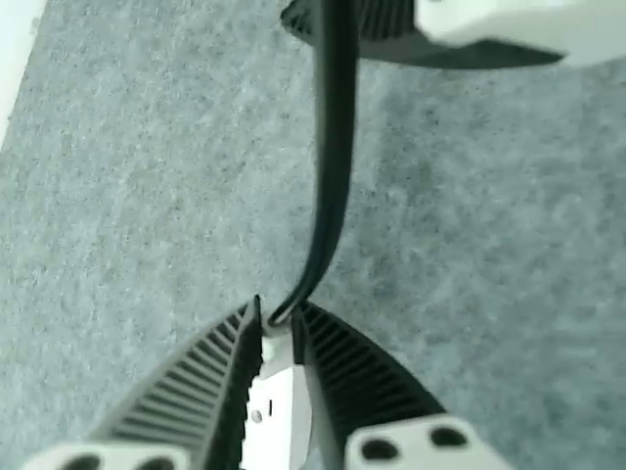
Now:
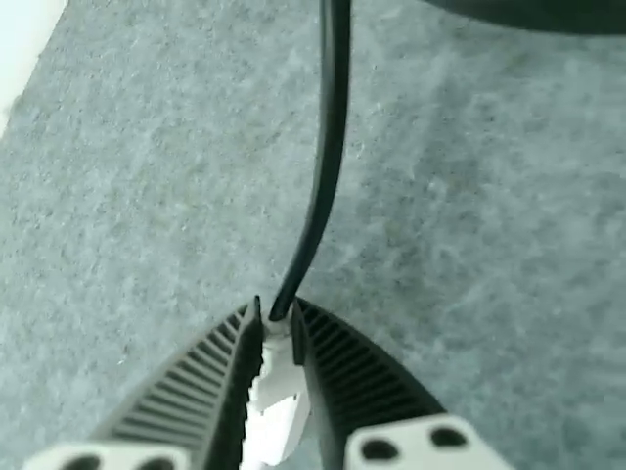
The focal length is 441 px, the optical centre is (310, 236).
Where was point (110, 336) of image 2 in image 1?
[120, 377]
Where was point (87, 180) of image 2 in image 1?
[75, 232]
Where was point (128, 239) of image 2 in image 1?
[122, 283]
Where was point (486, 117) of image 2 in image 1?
[431, 121]
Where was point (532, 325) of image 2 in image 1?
[501, 311]
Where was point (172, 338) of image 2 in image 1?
hidden
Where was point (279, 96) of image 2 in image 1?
[239, 127]
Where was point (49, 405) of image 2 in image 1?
hidden
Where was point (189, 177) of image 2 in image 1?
[168, 216]
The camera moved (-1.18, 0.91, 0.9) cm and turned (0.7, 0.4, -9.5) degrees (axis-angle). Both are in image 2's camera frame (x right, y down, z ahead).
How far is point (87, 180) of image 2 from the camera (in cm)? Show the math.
Match in image 1: (75, 232)
Lens distortion: small
Without the rotation = (75, 232) rotated by (-0.7, -0.4, 9.5) degrees = (75, 198)
Parallax in y = 198 - 180 = 18 px
Pixels from centre = 198 - 236 = -38 px
Depth = (focal length · move down - pixels from centre · move ahead) / parallax = (441 · 0.91 - (-38) · 0.9) / 18 = (401.31 - (-34.2)) / 18 = 435.51 / 18 = 24.2 cm
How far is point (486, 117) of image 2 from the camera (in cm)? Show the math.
Match in image 1: (431, 121)
Lens distortion: small
Without the rotation = (431, 121) rotated by (-0.7, -0.4, 9.5) degrees = (444, 148)
Parallax in x = 444 - 486 = -42 px
Pixels from centre = 444 - 310 = 134 px
Depth = (focal length · move right - pixels from centre · move ahead) / parallax = (441 · (-1.18) - 134 · 0.9) / (-42) = (-520.38 - 120.6) / (-42) = -640.98 / (-42) = 15.3 cm
